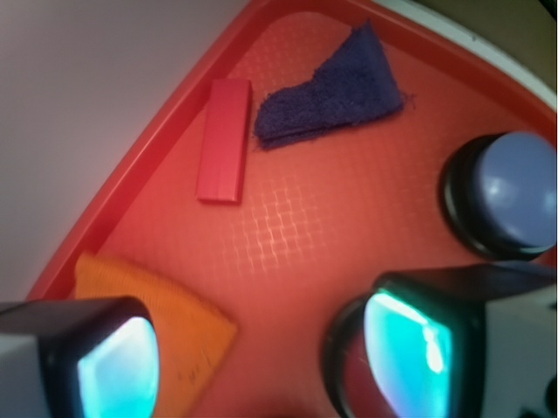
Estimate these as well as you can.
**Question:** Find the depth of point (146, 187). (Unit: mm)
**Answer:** 207

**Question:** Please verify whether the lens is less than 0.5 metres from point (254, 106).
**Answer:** yes

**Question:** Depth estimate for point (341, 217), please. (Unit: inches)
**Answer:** 7.6

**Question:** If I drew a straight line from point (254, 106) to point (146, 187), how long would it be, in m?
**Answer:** 0.099

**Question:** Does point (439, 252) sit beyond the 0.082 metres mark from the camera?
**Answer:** yes

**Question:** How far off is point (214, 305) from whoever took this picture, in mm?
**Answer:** 188

